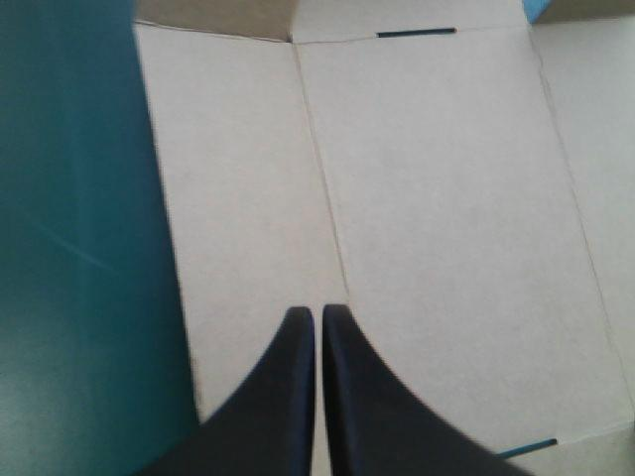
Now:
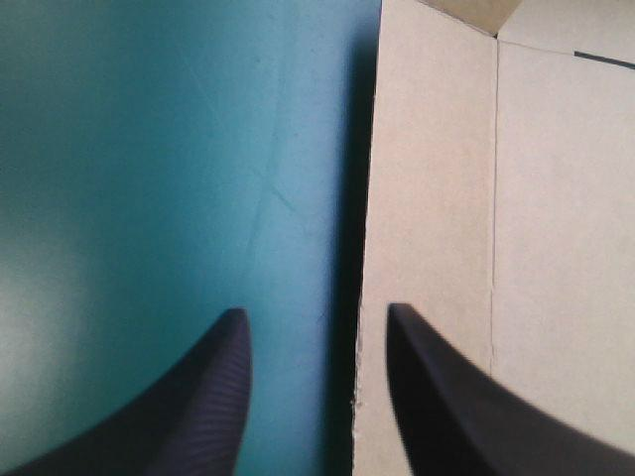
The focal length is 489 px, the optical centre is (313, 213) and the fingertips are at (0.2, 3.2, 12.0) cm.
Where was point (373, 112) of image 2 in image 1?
[160, 160]
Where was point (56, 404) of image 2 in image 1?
out of view
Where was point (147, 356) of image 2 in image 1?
out of view
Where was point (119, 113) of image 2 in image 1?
out of view
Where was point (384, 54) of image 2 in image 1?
[157, 97]
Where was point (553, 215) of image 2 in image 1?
[394, 206]
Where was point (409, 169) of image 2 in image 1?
[217, 205]
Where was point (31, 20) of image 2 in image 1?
out of view
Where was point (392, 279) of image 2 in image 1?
[223, 322]
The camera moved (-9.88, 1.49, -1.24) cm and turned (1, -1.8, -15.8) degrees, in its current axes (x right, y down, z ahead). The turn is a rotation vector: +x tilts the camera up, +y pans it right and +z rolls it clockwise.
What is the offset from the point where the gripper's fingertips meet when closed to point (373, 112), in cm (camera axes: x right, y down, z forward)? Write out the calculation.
Same point in image 1: (160, 160)
Lens distortion: small
Without the rotation = (160, 160) rotated by (-1, 1.8, 15.8) degrees = (196, 132)
Disparity in x = 196 - 373 = -177 px
Pixels from centre = 196 - 313 = -117 px
Depth = (focal length * move right - pixels from centre * move ahead) / disparity = (489 * (-9.88) - (-117) * (-1.24)) / (-177) = (-4831.32 - 145.08) / (-177) = -4976.4 / (-177) = 28.1 cm
Right of the camera = (x - centre x) * depth / focal length = (373 - 313) * 28.1 / 489 = 3.4 cm
Down from the camera = (y - centre y) * depth / focal length = (112 - 213) * 28.1 / 489 = -5.8 cm
From the fingertips = (right, down, depth) - fingertips = (3.4, -5.8, 28.1) - (0.2, 3.2, 12.0) = (3.2, -9.0, 16.1) cm
Would closing now pinch that exact spot? no
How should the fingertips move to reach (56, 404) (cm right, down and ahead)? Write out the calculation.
Same point in image 1: out of view, so can't triangulate
Estimated depth ~ 24.8 cm
Right of the camera ~ -12.9 cm
Down from the camera ~ 9.5 cm
From the fingertips = (right, down, depth) - fingertips = (-12.9, 9.5, 24.8) - (0.2, 3.2, 12.0) = (-13.1, 6.3, 12.8) cm
Would closing now pinch that exact spot? no
